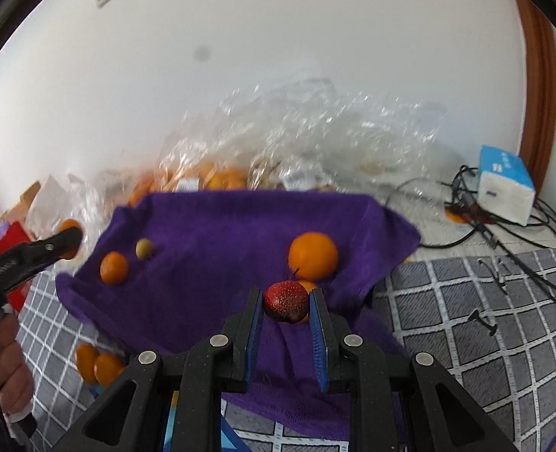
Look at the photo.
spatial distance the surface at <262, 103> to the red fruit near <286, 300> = 12.6 inches
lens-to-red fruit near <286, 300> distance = 4.2 inches
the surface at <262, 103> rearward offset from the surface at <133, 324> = 5.7 inches
